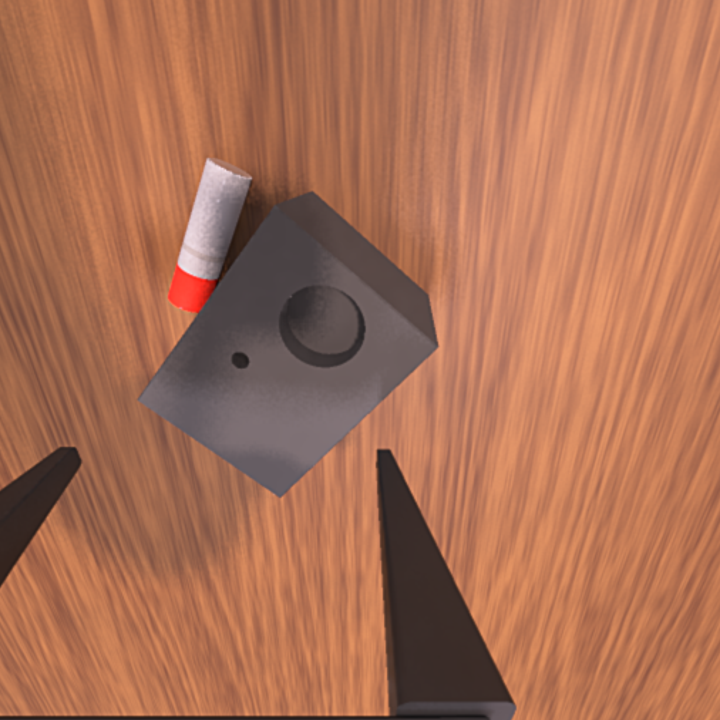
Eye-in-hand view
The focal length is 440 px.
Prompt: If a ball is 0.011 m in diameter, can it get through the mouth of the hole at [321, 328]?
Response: yep

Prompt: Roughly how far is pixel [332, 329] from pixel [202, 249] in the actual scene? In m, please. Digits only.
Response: 0.056

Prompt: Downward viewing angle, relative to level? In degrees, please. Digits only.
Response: 65

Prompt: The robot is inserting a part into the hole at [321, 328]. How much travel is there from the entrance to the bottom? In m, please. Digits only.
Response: 0.009

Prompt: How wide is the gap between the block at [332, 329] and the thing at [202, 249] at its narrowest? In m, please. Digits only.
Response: 0.004

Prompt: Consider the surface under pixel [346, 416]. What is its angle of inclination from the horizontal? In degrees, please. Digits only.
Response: 0

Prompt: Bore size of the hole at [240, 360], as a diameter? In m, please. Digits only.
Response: 0.005

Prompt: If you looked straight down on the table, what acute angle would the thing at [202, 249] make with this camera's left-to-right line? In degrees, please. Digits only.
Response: 64

